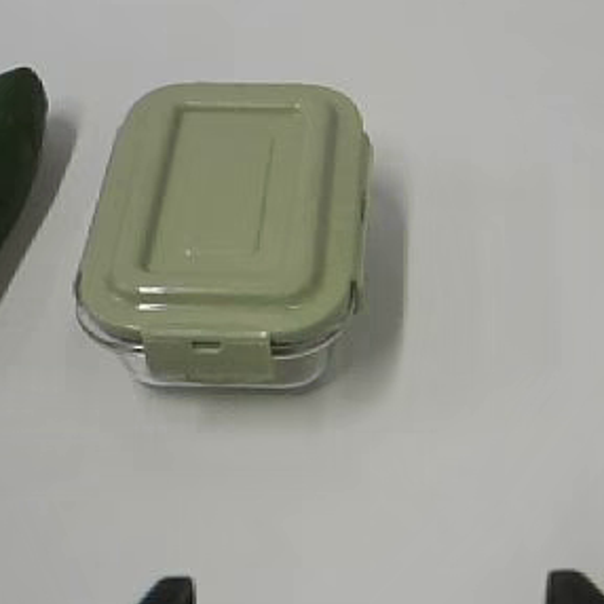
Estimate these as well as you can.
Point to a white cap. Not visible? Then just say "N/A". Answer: N/A
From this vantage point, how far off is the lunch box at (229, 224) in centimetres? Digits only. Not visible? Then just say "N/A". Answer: 39.1
